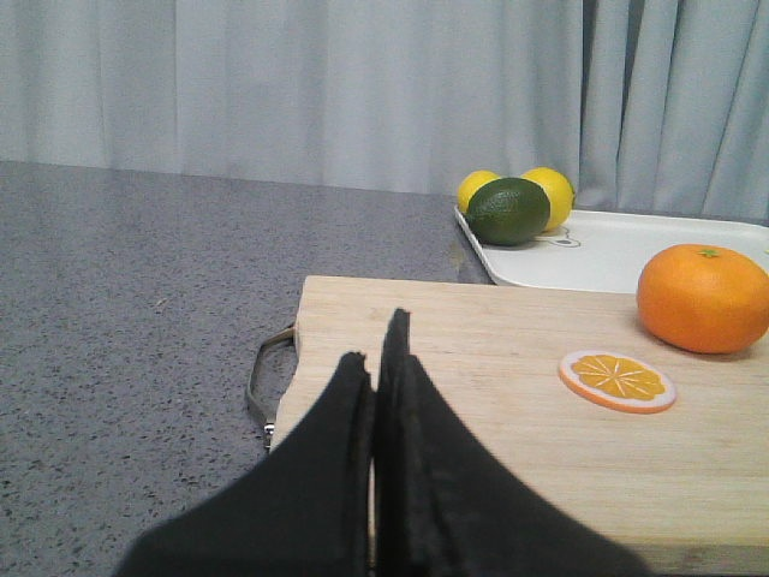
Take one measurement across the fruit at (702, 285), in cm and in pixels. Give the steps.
Actual size ≈ 6.6 cm
Edges: (702, 245), (702, 352)
Size in the image = 352 − 245 = 107 px
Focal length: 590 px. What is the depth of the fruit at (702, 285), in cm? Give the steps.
Distance = focal length × actual size ÷ size in the image = 590 × 6.6 ÷ 107 = 36.4 cm
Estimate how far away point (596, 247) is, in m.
0.600
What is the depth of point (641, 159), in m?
0.787
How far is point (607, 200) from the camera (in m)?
0.806
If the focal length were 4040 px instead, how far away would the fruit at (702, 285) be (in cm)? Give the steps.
Distance = focal length × actual size ÷ size in the image = 4040 × 6.6 ÷ 107 = 249.2 cm
